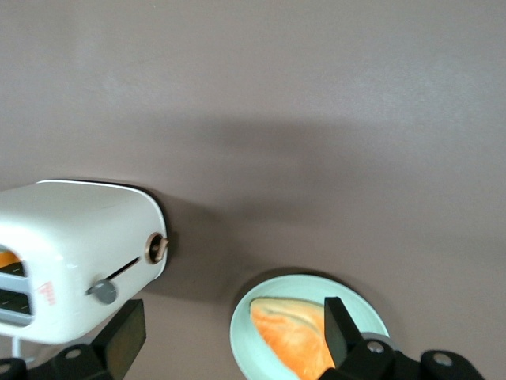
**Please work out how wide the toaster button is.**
Around 2.4 centimetres.

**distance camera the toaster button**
Around 27.8 centimetres.

